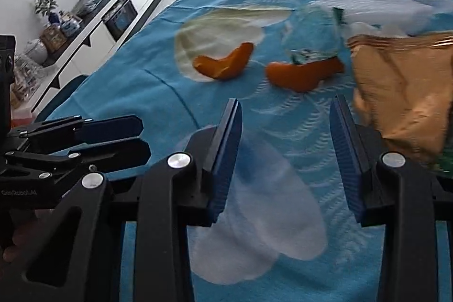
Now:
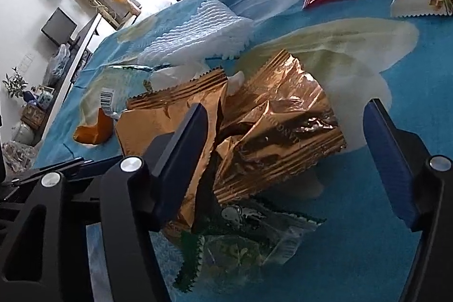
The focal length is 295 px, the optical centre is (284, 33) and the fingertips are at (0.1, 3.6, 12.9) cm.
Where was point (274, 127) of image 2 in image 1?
out of view
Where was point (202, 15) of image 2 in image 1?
out of view
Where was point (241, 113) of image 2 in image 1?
out of view
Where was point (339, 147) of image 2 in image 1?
out of view
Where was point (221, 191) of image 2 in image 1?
out of view
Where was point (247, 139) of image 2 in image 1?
out of view
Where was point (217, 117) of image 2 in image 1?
[451, 68]
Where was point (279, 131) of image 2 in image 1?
out of view
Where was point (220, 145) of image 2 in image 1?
out of view
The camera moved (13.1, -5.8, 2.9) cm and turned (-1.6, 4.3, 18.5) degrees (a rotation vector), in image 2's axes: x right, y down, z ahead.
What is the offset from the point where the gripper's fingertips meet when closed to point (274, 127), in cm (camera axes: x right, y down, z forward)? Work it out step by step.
In image 1: out of view, so can't triangulate
Estimated depth ≈ 12.4 cm
Right of the camera ≈ -0.5 cm
Down from the camera ≈ 4.1 cm
Offset = (right, down, depth) - fingertips = (-0.5, 4.1, 12.4) - (0.1, 3.6, 12.9) = (-0.6, 0.5, -0.5) cm
Would the fingertips close on that exact spot? yes
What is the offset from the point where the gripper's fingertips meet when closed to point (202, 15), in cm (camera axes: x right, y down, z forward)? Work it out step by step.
In image 1: out of view, so can't triangulate
Estimated depth ≈ 28.7 cm
Right of the camera ≈ -8.3 cm
Down from the camera ≈ -1.9 cm
Offset = (right, down, depth) - fingertips = (-8.3, -1.9, 28.7) - (0.1, 3.6, 12.9) = (-8.4, -5.5, 15.8) cm
Would the fingertips close on that exact spot? no
